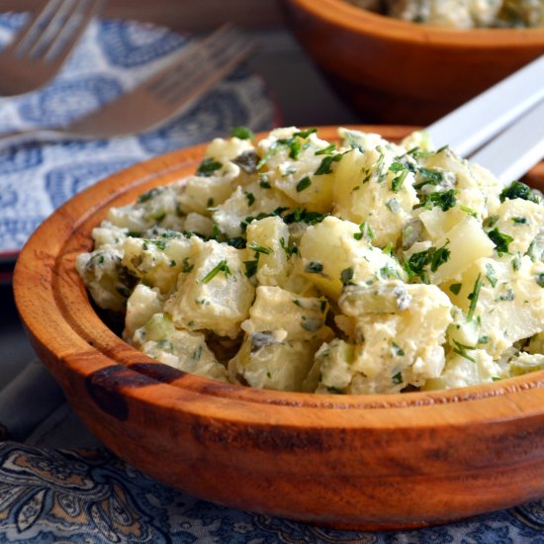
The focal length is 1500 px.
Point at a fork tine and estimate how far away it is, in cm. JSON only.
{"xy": [198, 59], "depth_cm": 63.7}
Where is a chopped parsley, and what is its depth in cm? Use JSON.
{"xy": [474, 297], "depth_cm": 34.1}
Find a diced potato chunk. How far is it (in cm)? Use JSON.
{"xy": [213, 291], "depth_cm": 34.6}
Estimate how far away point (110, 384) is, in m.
0.329
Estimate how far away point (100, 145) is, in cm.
57.6
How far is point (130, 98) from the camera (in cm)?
60.9
